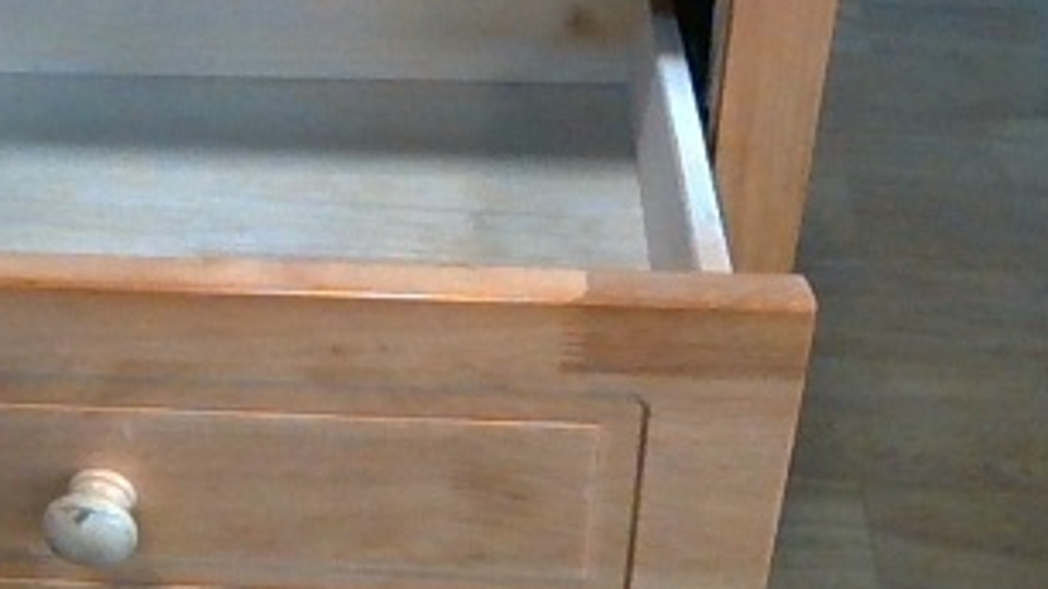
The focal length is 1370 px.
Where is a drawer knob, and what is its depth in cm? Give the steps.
Location: (87, 522)
Edges: (92, 470), (92, 566)
Size in pixels = 566 - 470 = 96 px
Physical size ≈ 2.5 cm
Depth = focal length * physical size / size in pixels = 1370 * 2.5 / 96 = 35.7 cm
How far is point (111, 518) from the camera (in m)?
0.358
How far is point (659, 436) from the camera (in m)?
0.353
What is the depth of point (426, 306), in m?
0.335
